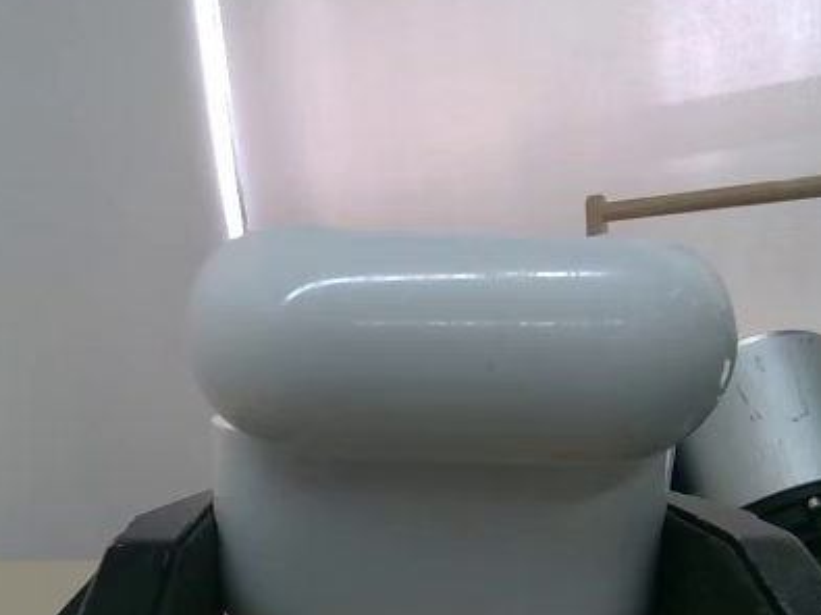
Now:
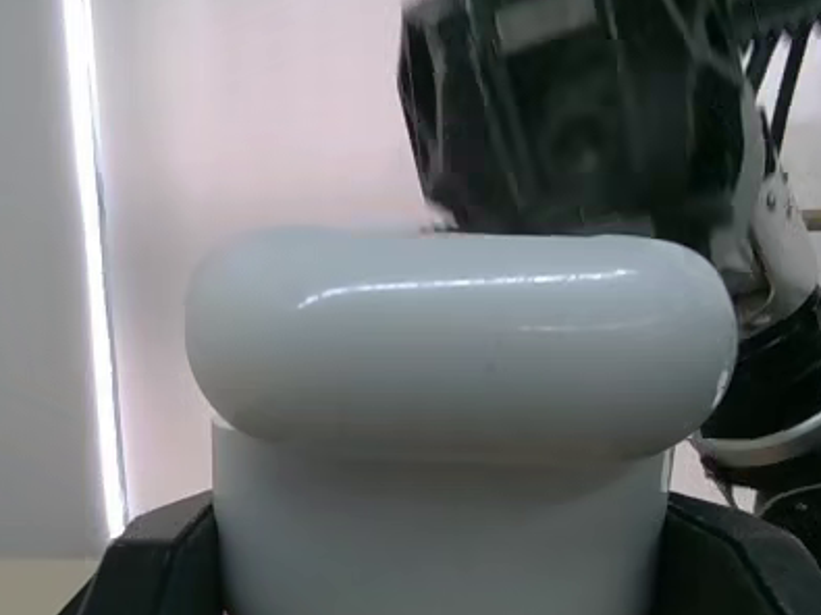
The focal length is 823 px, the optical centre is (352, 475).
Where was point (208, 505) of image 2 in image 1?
on the gripper
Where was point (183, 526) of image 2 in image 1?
on the gripper
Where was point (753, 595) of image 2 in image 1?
on the gripper
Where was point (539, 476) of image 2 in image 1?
on the gripper
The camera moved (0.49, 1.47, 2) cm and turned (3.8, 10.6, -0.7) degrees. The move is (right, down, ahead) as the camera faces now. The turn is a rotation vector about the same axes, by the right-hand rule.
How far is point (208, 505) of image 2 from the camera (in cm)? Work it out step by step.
Same point in image 1: it moves with the camera, so can't triangulate
Depth ≈ 9.8 cm
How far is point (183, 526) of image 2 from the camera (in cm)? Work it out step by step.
Same point in image 1: it moves with the camera, so can't triangulate
Depth ≈ 8.9 cm
